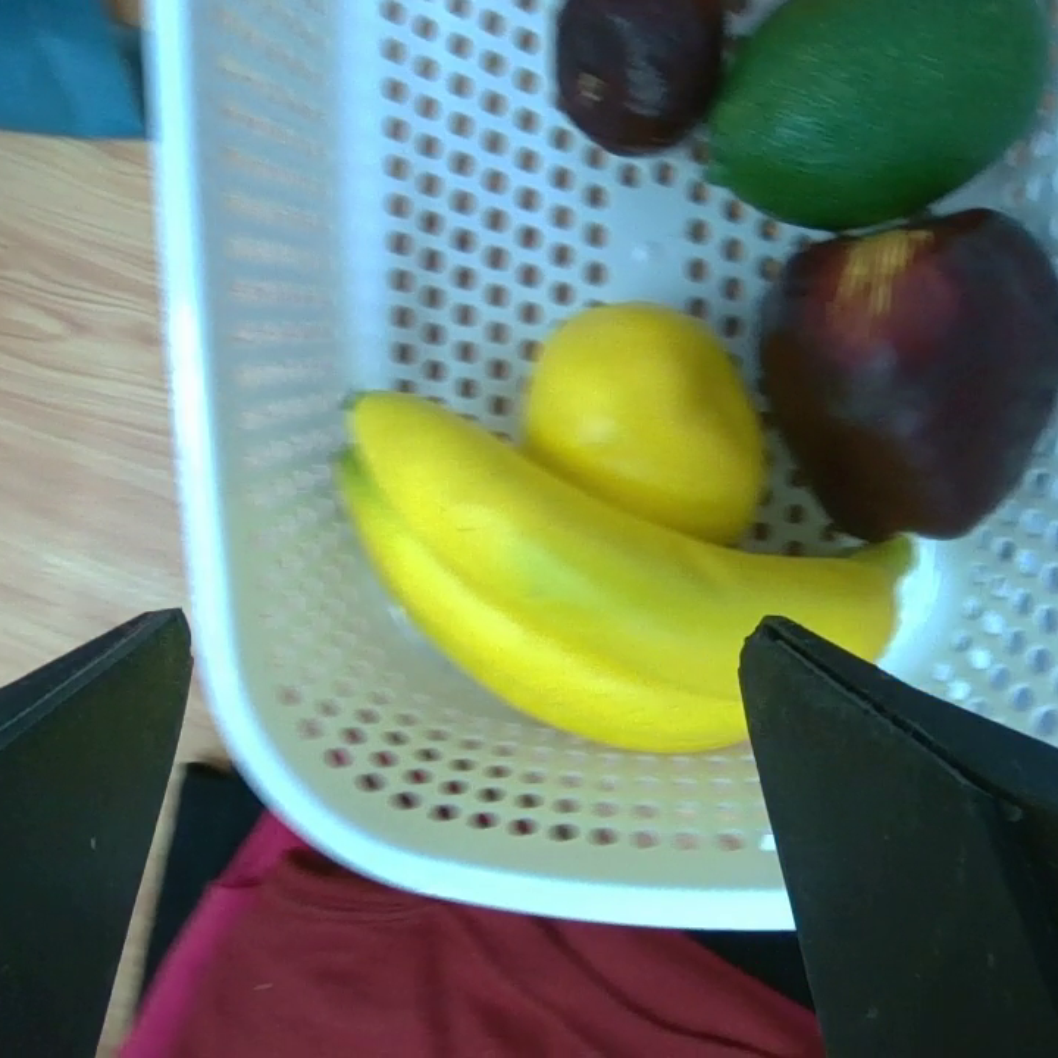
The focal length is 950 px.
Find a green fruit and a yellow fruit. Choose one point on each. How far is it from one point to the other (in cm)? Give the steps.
Green fruit: at (880, 90), depth ≈ 22.4 cm
Yellow fruit: at (639, 409), depth ≈ 24.5 cm
Offset in the image plane ≈ 9.2 cm
Depth offset = 24.5 - 22.4 = 2.1 cm
Straight-line distance = √(offset in the image plane² + depth offset²) = √(9.2² + 2.1²) = 9.4 cm
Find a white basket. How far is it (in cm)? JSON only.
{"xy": [397, 218], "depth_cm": 30.6}
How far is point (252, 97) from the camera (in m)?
0.26
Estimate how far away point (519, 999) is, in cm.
31.2
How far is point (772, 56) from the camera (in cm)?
23.4
